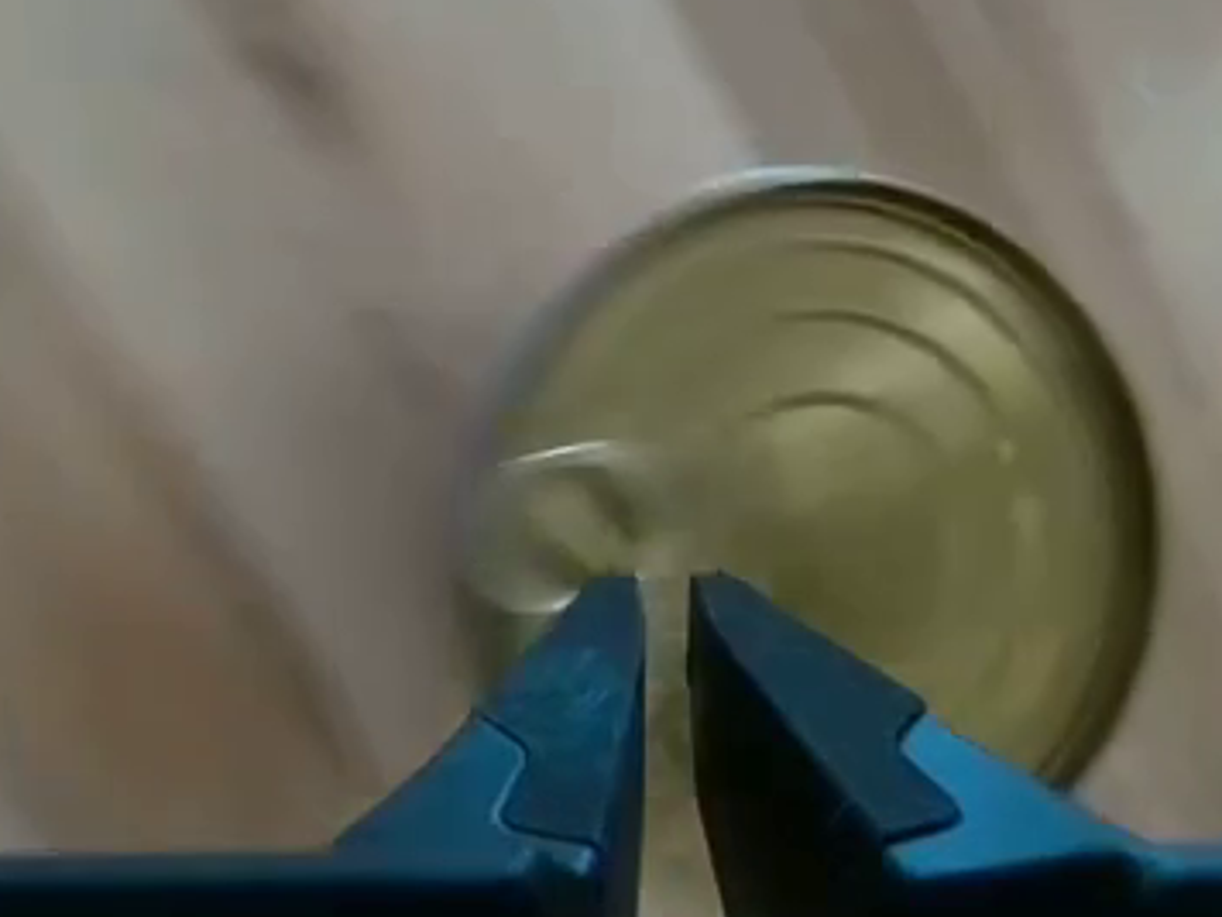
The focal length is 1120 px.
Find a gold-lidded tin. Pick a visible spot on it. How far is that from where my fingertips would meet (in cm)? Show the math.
Where the fingertips would meet: at (686, 621), depth ~ 10.9 cm
Gold-lidded tin: at (815, 406), depth ~ 15.7 cm
Ahead = object depth - fingertip depth = 15.7 - 10.9 = 4.8 cm
Right of the fingertips ~ 2.3 cm
Down from the fingertips ~ -2.2 cm
Total distance = sqrt(ahead**2 + right**2 + down**2) = sqrt(4.8**2 + 2.3**2 + (-2.2)**2) = 5.8 cm
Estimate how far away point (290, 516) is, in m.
0.15
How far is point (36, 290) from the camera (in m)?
0.14
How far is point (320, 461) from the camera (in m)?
0.15
